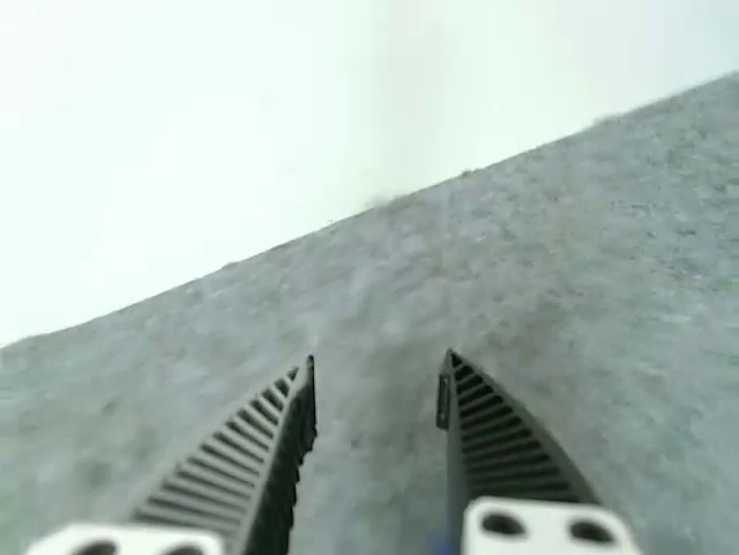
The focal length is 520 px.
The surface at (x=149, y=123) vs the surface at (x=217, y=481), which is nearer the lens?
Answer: The surface at (x=217, y=481).
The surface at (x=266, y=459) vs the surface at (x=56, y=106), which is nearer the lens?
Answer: The surface at (x=266, y=459).
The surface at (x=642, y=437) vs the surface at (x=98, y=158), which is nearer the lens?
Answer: The surface at (x=642, y=437).
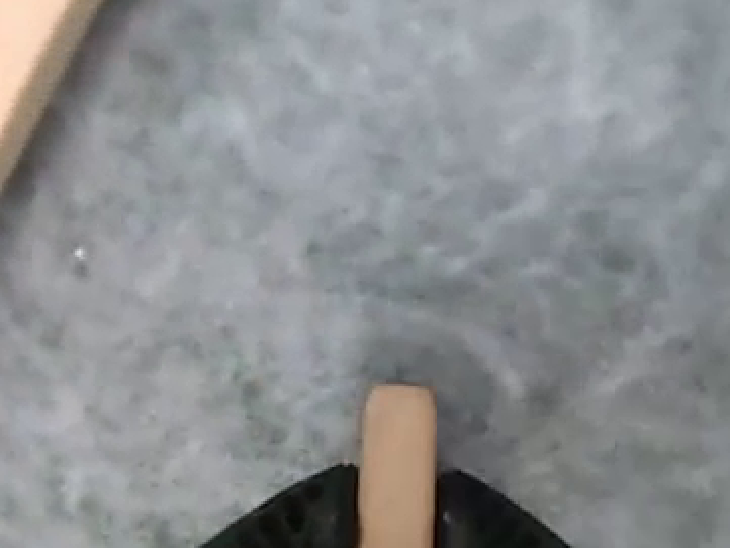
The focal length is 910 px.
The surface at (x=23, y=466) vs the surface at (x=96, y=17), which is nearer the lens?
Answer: The surface at (x=96, y=17).
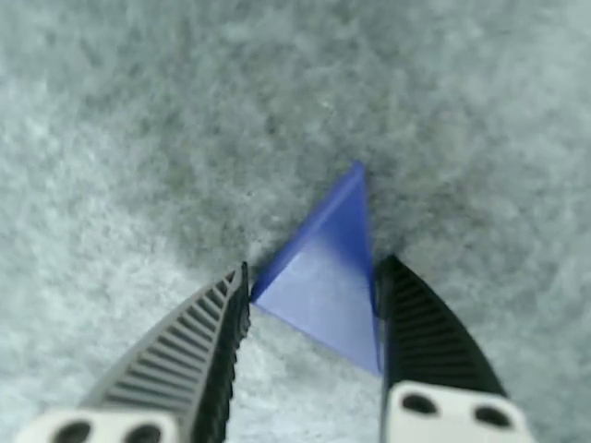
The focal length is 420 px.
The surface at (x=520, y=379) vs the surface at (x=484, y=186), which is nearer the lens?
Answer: The surface at (x=484, y=186).
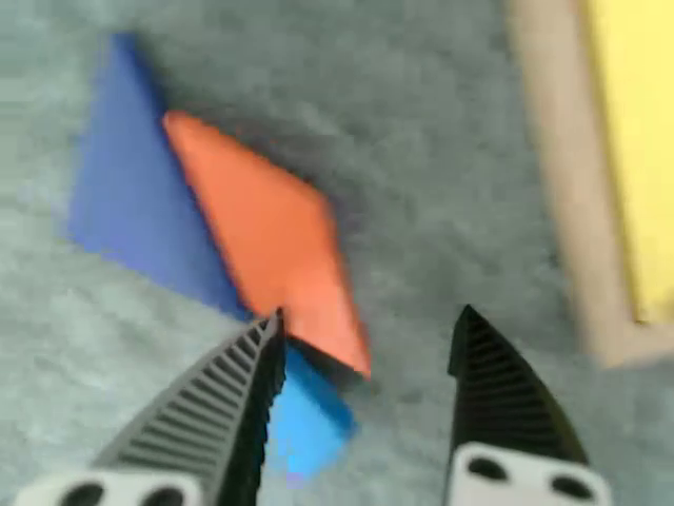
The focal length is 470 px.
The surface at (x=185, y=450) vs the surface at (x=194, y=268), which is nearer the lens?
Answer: The surface at (x=185, y=450).
